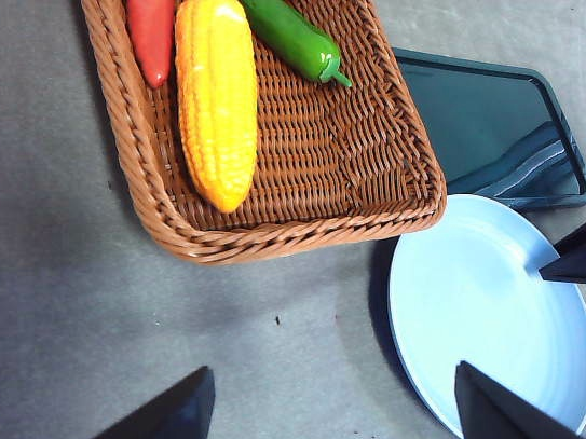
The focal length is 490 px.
- Determine the left-right offset of the carrot seen at (151, 37) from the fingertips. No need to be exact.
- I'd say 4 in to the left.
- Test item: indicate whether the green pepper seen at (293, 37) is located left or right of the gripper.
- Left!
- How far apart are the jaw tips and the basket seen at (339, 183)? No need to be exact.
- Distance is 10 in.
- Is it an upward or downward move in the gripper's image to point at the carrot seen at (151, 37)?
- Shift up, then it points at the carrot seen at (151, 37).
